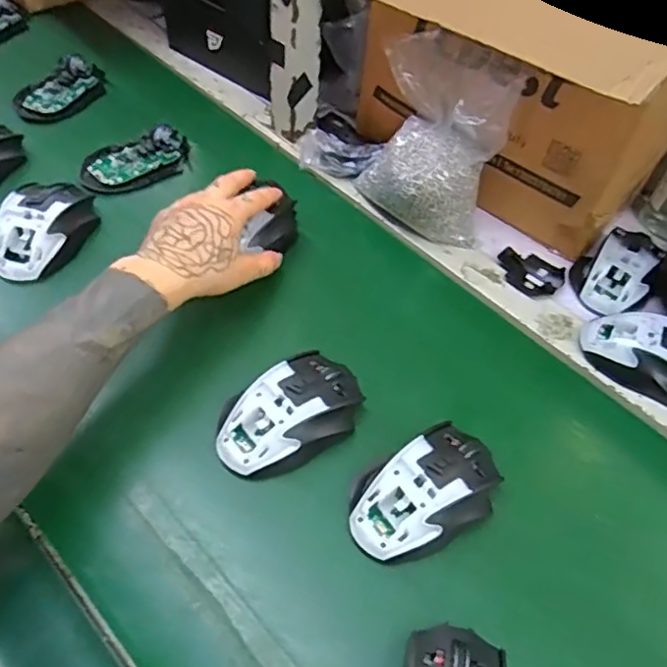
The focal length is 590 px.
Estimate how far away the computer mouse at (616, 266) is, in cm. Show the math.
Edge pixels: (582, 305), (654, 243)
Physical size: about 9.3 cm
Apparent size = sqrt((654 - 582)^2 + (305 - 243)^2) = 95 px
Distance = focal length * physical size / apparent size = 590 * 9.3 / 95 = 57.8 cm
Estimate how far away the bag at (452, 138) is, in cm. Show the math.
Edge pixels: (464, 39), (403, 225)
Physical size: about 18.7 cm
Apparent size = sqrt((464 - 403)^2 + (225 - 39)^2) = 196 px
Distance = focal length * physical size / apparent size = 590 * 18.7 / 196 = 56.3 cm
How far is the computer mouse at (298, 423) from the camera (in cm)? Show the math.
Edge pixels: (219, 461), (352, 373)
Physical size: about 12.0 cm
Apparent size = sqrt((352 - 219)^2 + (461 - 373)^2) = 159 px
Distance = focal length * physical size / apparent size = 590 * 12.0 / 159 = 44.5 cm
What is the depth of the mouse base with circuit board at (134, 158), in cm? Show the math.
Edge pixels: (81, 185), (187, 140)
Physical size: about 12.0 cm
Apparent size = sqrt((187 - 81)^2 + (185 - 140)^2) = 115 px
Distance = focal length * physical size / apparent size = 590 * 12.0 / 115 = 61.6 cm
